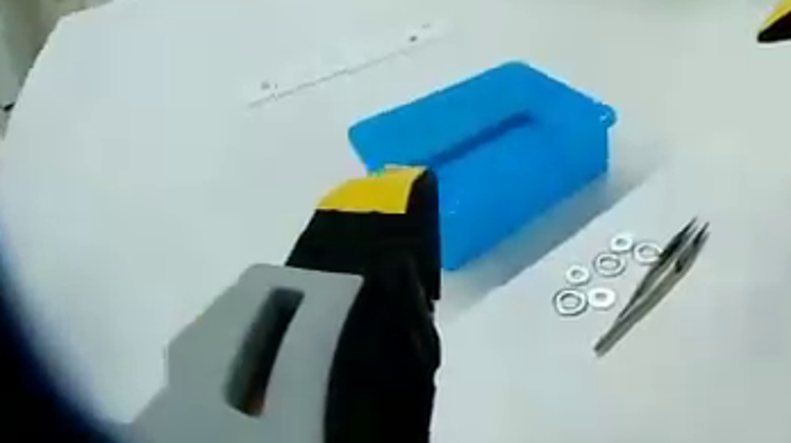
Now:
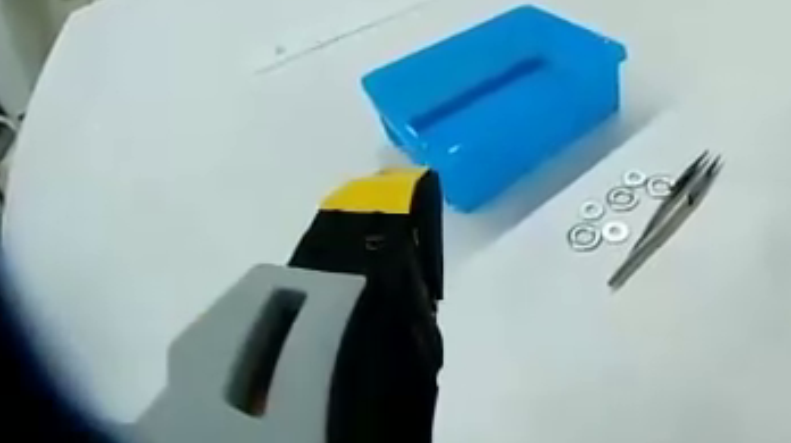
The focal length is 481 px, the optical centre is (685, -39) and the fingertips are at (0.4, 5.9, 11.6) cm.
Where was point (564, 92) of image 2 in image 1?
[552, 150]
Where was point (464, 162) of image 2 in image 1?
[453, 215]
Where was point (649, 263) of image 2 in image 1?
[636, 329]
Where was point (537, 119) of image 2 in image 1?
[525, 180]
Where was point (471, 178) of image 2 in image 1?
[458, 233]
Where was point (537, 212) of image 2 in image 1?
[523, 273]
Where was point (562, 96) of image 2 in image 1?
[550, 154]
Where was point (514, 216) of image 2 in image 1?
[501, 276]
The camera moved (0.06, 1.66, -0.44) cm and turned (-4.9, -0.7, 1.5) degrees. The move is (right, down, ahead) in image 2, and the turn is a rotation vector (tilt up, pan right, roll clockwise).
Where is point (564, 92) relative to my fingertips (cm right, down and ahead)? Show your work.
Same point in image 1: (552, 150)
Lens distortion: too large to triangulate
Depth ≈ 30.0 cm
Right of the camera ≈ -7.9 cm
Down from the camera ≈ 8.6 cm
From the fingertips = (right, down, depth) - fingertips = (-7.9, 8.6, 30.0) - (0.4, 5.9, 11.6) = (-8.3, 2.7, 18.4) cm
If I closed now, would that point be between the fingertips? no
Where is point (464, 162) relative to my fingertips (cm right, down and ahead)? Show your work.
Same point in image 1: (453, 215)
Lens distortion: too large to triangulate
Depth ≈ 23.4 cm
Right of the camera ≈ -12.5 cm
Down from the camera ≈ 11.4 cm
From the fingertips = (right, down, depth) - fingertips = (-12.5, 11.4, 23.4) - (0.4, 5.9, 11.6) = (-12.9, 5.5, 11.8) cm
If I closed now, would that point be between the fingertips? no
